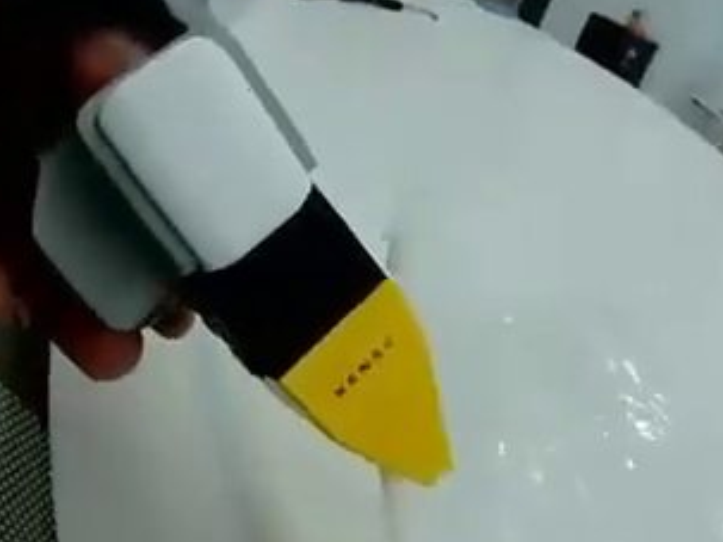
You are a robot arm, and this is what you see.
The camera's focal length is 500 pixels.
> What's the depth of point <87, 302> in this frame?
0.071 m
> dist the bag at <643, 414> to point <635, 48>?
2.307 m
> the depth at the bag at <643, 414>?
0.236 m
